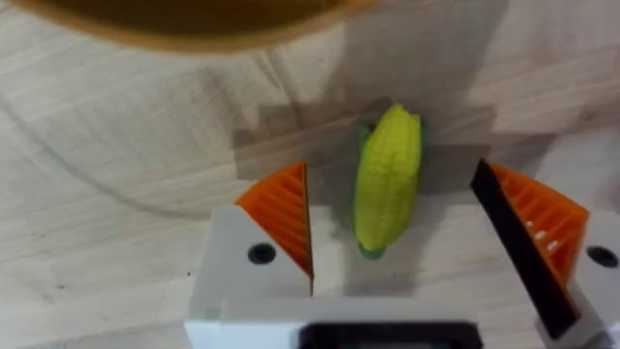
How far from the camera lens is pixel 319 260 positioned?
0.780ft

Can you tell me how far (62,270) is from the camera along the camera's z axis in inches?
9.36

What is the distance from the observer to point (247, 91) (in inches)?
7.10

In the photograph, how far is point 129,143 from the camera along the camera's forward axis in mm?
193

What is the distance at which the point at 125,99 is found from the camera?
18.1 cm

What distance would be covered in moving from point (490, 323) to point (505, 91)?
0.186 meters

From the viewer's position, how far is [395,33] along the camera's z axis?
16.9 centimetres

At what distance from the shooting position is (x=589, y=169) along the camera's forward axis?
0.206 m

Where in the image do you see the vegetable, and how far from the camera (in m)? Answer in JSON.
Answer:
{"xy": [387, 179], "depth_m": 0.165}

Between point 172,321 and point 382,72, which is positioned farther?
point 172,321

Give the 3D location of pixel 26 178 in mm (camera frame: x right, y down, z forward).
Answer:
(-161, 0, 202)

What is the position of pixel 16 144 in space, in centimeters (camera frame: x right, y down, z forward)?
(-15.7, -1.8, 19.1)

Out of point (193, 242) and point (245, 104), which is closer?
point (245, 104)

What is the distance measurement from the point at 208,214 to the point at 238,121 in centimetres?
6.5

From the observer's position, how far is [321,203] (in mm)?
214

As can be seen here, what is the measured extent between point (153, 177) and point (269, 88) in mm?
86

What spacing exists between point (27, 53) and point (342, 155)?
163mm

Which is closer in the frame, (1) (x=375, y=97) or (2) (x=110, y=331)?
(1) (x=375, y=97)
